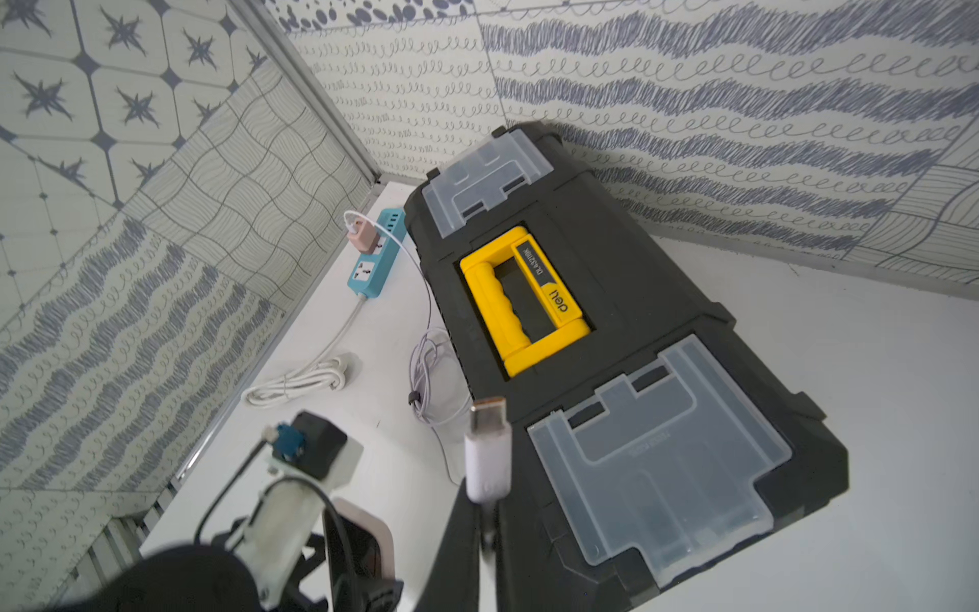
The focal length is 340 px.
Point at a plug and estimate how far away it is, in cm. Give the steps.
Location: (491, 432)
Edge pixels: (487, 399), (487, 504)
Size in pixels = 504 - 399 = 105 px
Real size ~ 2.3 cm
Depth = focal length * real size / size in pixels = 340 * 2.3 / 105 = 7.4 cm
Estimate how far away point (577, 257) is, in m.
0.29
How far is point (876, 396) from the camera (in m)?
0.33
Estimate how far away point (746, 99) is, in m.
0.31
